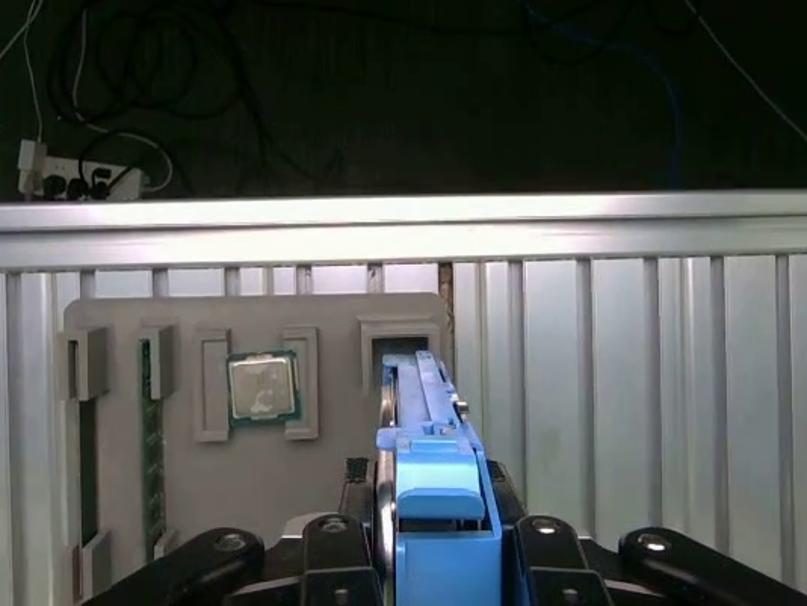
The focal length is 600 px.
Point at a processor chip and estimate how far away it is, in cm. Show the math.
Pixel: (262, 387)
Opposite edges: (260, 352), (265, 421)
Span in the image = sqrt((265 - 260)**2 + (421 - 352)**2) = 69 px
Actual span ~ 3.7 cm
Distance = focal length * actual span / span in the image = 600 * 3.7 / 69 = 32.2 cm
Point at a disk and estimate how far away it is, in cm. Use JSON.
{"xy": [425, 432], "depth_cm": 15.8}
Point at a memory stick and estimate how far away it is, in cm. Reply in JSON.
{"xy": [148, 442], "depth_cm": 30.2}
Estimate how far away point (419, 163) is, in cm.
115.9
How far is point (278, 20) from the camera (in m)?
1.147
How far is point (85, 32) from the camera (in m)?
1.140
